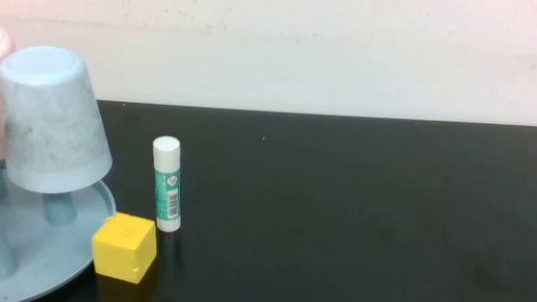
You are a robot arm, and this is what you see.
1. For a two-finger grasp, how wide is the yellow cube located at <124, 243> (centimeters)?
Looks like 4.9 centimeters.
